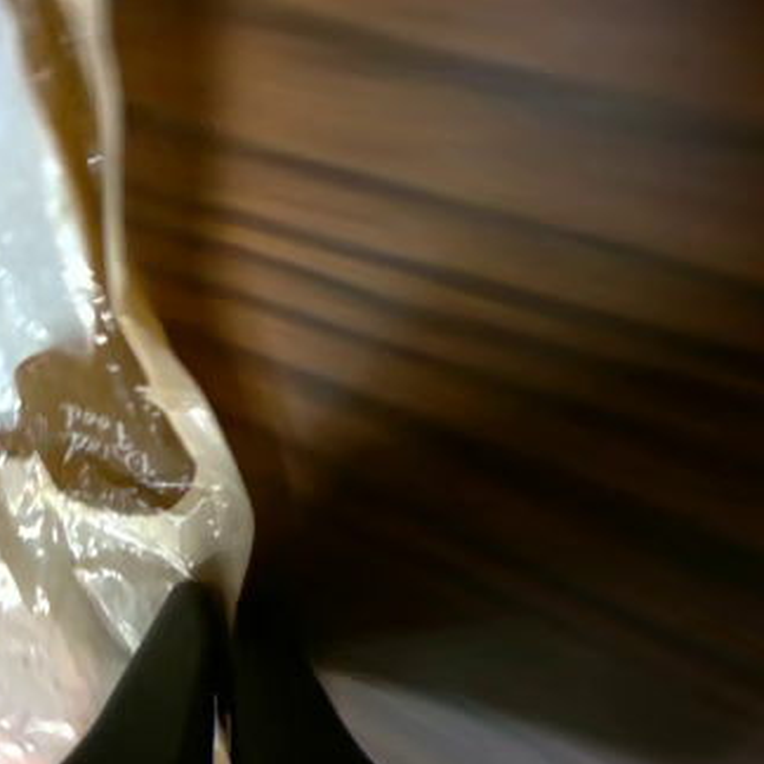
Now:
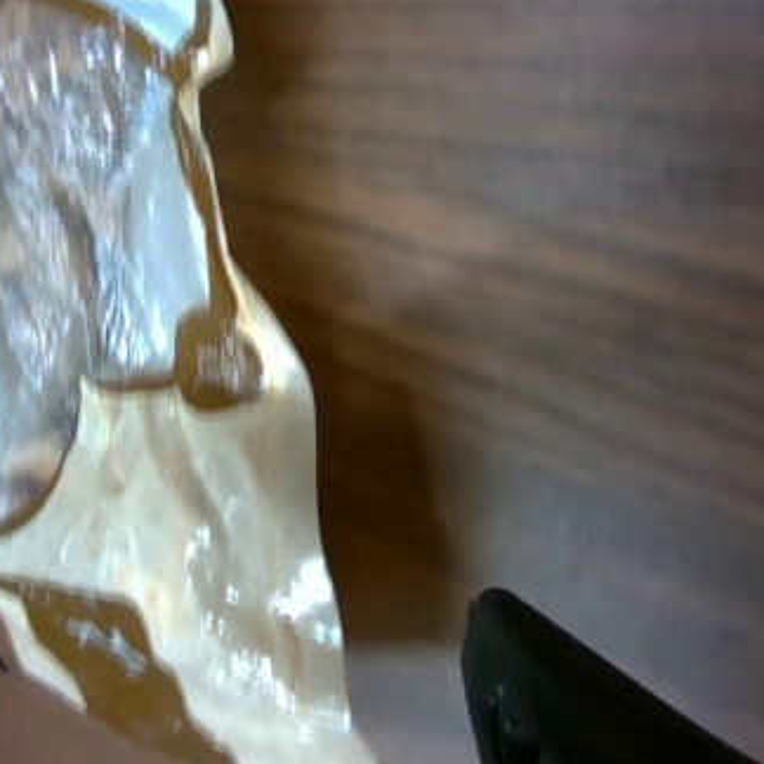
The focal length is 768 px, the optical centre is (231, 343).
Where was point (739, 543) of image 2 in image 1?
out of view
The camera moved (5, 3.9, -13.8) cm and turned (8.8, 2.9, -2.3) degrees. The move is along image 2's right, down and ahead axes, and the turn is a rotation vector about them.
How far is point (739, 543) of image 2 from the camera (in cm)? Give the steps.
Same point in image 1: out of view, so can't triangulate
Depth by eye ≈ 14.3 cm
